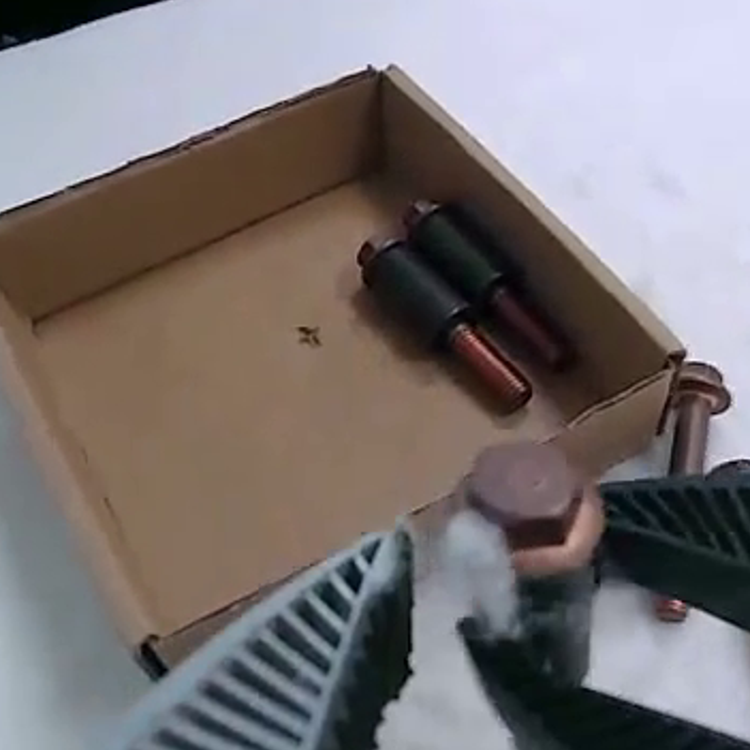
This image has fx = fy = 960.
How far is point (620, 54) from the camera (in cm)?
37.8
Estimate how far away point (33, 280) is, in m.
0.311
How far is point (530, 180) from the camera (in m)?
0.344
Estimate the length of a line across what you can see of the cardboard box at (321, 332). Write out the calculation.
True size ~ 15.6 cm
Endpoints: (38, 460), (560, 225)
Size in pixels = sqrt((560 - 38)**2 + (460 - 225)**2) = 572 px
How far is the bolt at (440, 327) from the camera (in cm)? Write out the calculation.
True size ~ 1.8 cm
Endpoints: (426, 342), (466, 301)
Size in pixels = sqrt((466 - 426)**2 + (342 - 301)**2) = 57 px
Depth = focal length * true size / size in pixels = 960 * 1.8 / 57 = 30.3 cm
